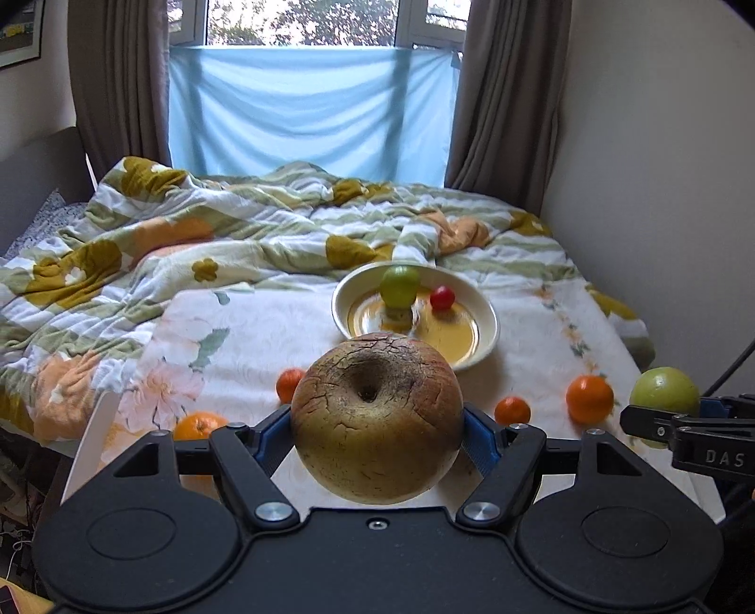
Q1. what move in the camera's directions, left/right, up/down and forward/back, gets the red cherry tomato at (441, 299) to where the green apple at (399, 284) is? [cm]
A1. left: 5 cm, up: 2 cm, back: 2 cm

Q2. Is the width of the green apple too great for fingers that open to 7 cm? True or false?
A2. false

